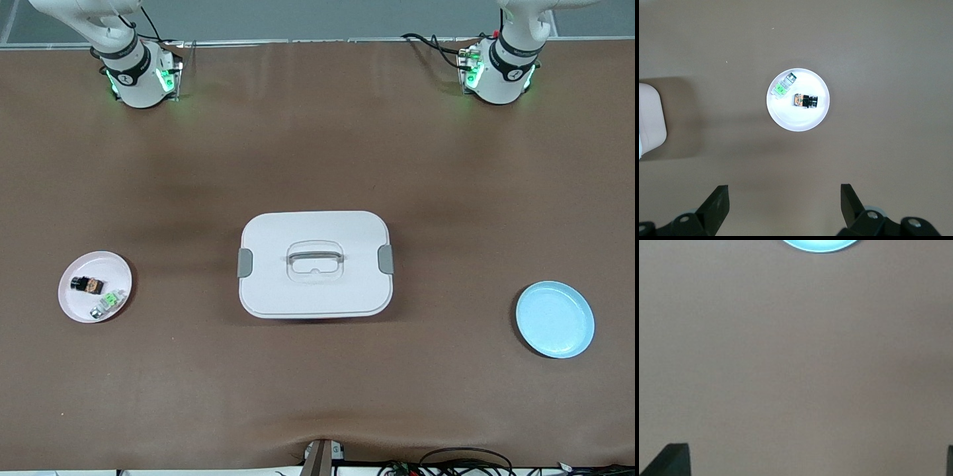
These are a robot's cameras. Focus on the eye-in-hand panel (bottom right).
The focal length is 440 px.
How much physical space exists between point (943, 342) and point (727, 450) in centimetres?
39.0

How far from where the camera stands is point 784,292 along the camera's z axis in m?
0.67

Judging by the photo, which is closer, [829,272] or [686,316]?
[829,272]

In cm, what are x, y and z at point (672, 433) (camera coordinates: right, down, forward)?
(-19.9, 12.1, 75.5)

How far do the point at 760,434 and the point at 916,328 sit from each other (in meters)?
0.30

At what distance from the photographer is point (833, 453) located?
0.72 meters

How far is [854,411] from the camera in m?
0.70

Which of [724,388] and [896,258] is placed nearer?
[896,258]

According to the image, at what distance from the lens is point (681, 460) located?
155 mm

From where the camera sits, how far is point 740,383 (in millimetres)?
717

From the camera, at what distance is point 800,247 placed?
2.096 feet

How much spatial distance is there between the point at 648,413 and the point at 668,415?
0.03 meters

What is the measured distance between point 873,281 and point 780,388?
0.23 m

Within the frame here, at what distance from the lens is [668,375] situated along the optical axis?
73.3 cm

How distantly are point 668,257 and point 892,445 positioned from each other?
459 mm

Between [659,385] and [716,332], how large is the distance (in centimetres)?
13.1

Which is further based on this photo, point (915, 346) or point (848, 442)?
point (848, 442)

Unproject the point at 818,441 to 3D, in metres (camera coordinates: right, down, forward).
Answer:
(0.039, 0.133, 0.720)

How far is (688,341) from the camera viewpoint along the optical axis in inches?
28.14

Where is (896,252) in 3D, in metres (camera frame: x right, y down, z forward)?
(0.152, -0.158, 0.633)

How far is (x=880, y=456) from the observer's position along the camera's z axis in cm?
71.0
